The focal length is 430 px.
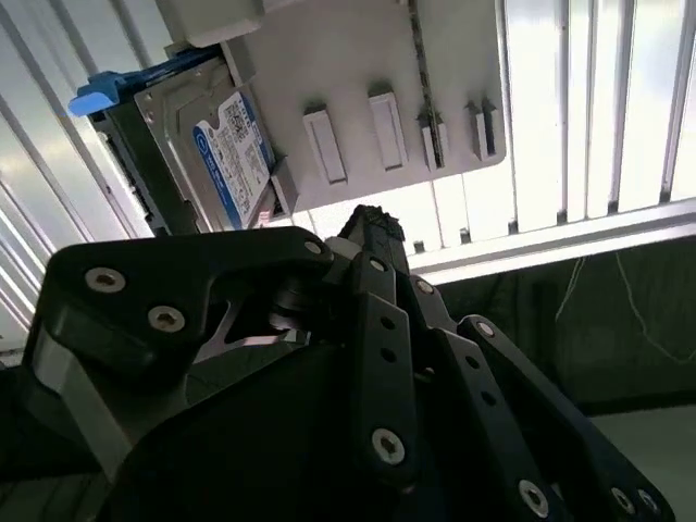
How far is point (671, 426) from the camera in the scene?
4.940ft

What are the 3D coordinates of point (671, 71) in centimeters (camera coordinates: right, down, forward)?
(21.6, -12.4, 28.3)

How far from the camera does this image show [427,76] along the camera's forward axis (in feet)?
0.93

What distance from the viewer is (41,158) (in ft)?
1.08

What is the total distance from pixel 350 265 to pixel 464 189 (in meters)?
0.24

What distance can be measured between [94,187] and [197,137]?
195 millimetres

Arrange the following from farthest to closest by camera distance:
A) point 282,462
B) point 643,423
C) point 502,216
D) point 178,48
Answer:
point 643,423 → point 502,216 → point 178,48 → point 282,462

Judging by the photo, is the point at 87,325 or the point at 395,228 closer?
the point at 87,325

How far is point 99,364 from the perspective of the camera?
6.7 centimetres

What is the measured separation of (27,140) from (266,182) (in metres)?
0.20

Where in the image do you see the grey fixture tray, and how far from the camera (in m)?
(359, 65), 0.280 m

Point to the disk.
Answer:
(212, 158)

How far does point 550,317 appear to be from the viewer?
4.633 ft

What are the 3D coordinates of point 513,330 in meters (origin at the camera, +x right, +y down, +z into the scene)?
(0.562, 0.238, 1.440)

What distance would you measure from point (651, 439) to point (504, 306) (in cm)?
74.9

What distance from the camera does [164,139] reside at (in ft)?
0.56

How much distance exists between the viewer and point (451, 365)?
0.09 meters

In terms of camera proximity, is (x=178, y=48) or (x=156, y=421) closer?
(x=156, y=421)

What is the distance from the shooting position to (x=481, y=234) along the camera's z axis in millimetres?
355
